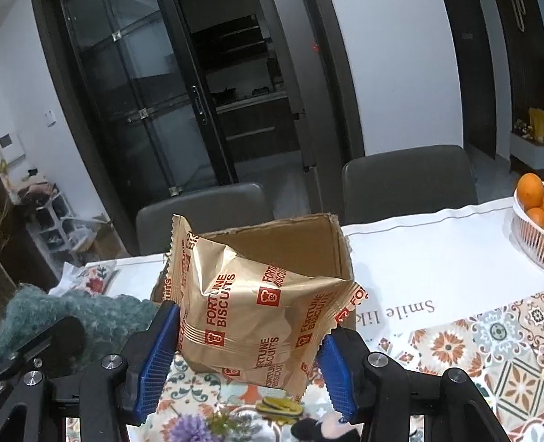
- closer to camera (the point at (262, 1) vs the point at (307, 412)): the point at (307, 412)
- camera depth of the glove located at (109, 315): 141 mm
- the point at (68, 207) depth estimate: 1589 mm
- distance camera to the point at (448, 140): 1255 mm
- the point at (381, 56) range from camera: 1091 mm
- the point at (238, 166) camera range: 3399 mm
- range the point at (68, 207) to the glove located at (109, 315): 1940 mm
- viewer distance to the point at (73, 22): 1077 mm
